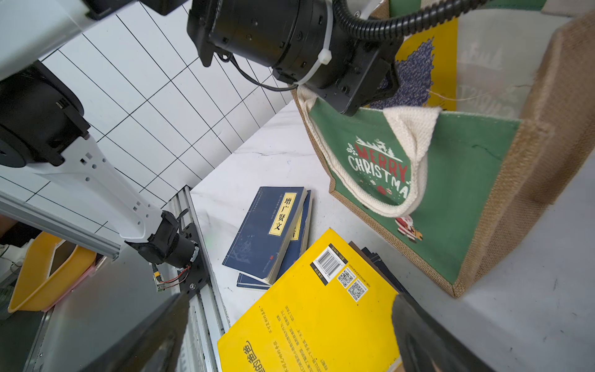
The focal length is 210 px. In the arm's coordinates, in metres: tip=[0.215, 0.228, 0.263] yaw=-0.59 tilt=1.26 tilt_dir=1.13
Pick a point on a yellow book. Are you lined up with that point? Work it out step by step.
Yellow book: at (322, 315)
Spot straight below the gripper: (355, 354)
Offset right in the picture ≈ -0.030 m
Offset up in the picture ≈ 0.034 m
Picture right, in the arm's axes = (cos(yaw), sin(yaw)) = (cos(-0.59), sin(-0.59)) = (0.831, -0.556)
Picture up, in the arm's axes = (-sin(yaw), cos(yaw)) = (0.556, 0.831)
Move = offset right * picture right + offset up * picture up = -0.030 * (0.831, -0.556) + 0.034 * (0.556, 0.831) = (-0.006, 0.045) m
New position = tip + move = (0.215, 0.228) + (-0.006, 0.045) = (0.209, 0.273) m
Distance to move = sqrt((-0.006)^2 + 0.045^2) = 0.045 m
Lined up (within 0.02 m)? 0.045 >= 0.02, so no
